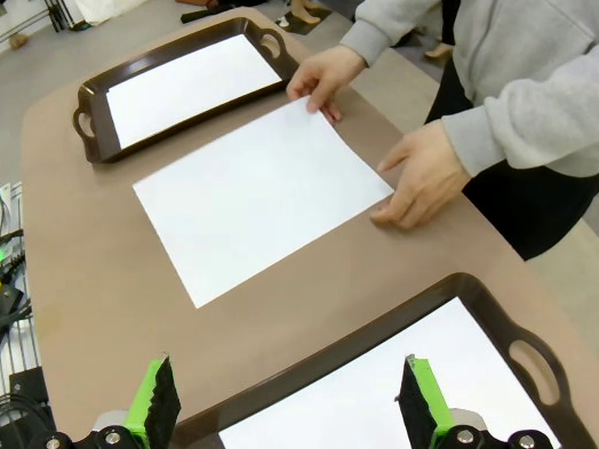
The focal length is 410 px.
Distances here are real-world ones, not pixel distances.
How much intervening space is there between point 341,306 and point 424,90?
1.825 meters

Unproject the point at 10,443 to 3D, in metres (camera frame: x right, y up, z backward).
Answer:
(-0.475, -0.356, -0.484)

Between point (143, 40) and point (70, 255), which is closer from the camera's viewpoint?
point (70, 255)

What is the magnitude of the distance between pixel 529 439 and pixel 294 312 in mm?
380

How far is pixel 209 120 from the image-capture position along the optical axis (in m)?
0.655

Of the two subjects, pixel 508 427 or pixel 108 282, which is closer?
pixel 508 427

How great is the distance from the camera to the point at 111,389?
41.5 cm

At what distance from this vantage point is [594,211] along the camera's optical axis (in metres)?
1.474

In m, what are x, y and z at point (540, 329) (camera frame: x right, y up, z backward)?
(0.279, -0.117, -0.407)

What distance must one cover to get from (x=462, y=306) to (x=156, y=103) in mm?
601

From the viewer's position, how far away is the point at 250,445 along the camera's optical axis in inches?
14.47

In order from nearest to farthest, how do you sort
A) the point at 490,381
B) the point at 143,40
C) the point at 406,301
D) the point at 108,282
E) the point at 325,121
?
the point at 490,381 < the point at 406,301 < the point at 108,282 < the point at 325,121 < the point at 143,40

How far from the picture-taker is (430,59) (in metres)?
2.137

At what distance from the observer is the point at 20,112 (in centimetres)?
242.9

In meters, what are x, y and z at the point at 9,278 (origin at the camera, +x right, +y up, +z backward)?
(-0.583, -0.101, -0.678)

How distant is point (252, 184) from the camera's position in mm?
566

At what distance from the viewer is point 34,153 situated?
677 mm

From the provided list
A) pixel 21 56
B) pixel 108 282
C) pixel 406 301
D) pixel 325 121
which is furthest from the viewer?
pixel 21 56

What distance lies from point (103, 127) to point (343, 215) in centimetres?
47.0

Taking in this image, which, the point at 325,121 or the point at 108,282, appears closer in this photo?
the point at 108,282

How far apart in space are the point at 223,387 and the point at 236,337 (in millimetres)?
59

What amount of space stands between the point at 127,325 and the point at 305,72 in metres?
0.434

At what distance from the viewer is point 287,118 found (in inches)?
25.10
